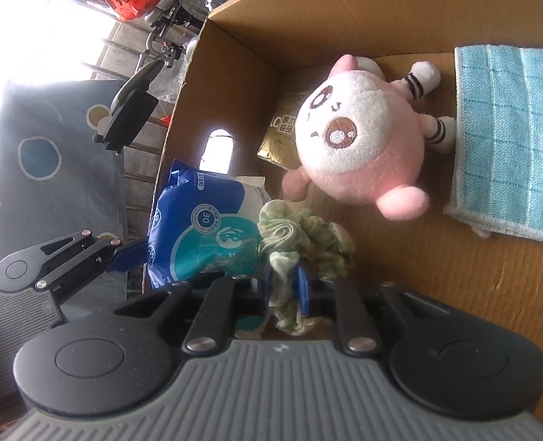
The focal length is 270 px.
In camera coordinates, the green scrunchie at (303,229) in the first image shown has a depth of 14.5 centimeters.
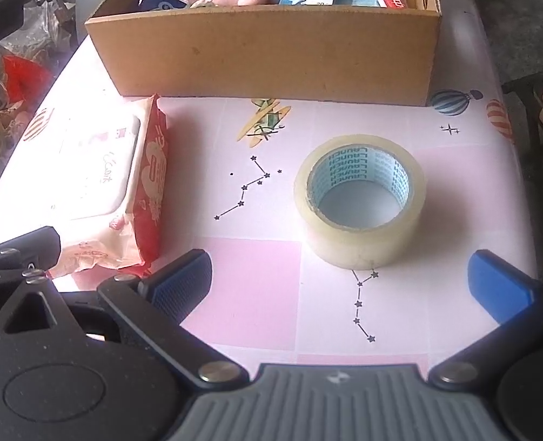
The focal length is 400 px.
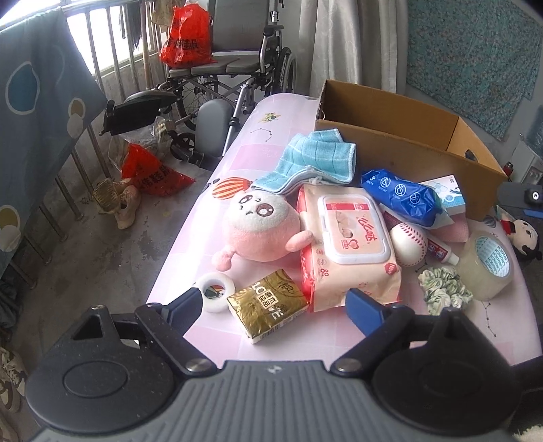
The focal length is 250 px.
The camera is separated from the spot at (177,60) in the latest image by 88.2 centimeters.
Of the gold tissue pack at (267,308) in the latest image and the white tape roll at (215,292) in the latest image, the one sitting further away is the white tape roll.
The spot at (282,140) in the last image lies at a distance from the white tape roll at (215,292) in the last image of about 37.2 centimeters.
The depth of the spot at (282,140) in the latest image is 53.0 centimeters.
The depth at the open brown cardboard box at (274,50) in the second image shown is 36.4 centimeters.
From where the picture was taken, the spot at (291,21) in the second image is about 32.9 centimeters away.
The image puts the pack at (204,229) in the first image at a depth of 16.8 centimeters.
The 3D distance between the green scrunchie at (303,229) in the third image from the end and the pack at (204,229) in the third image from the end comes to 6.3 centimeters.
